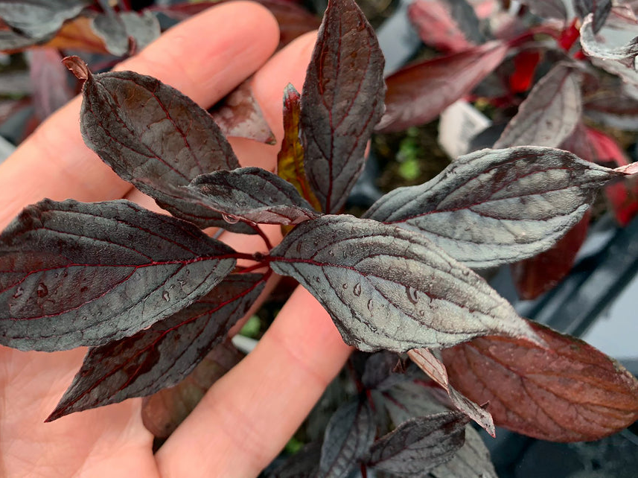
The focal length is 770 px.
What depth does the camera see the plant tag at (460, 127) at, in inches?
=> 12.9 in, roughly.
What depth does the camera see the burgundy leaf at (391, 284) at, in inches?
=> 6.7 in, roughly.
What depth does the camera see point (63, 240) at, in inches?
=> 6.9 in, roughly.
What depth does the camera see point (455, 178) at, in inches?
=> 7.2 in, roughly.
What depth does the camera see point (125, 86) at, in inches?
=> 7.1 in, roughly.
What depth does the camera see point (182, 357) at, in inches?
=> 7.9 in, roughly.
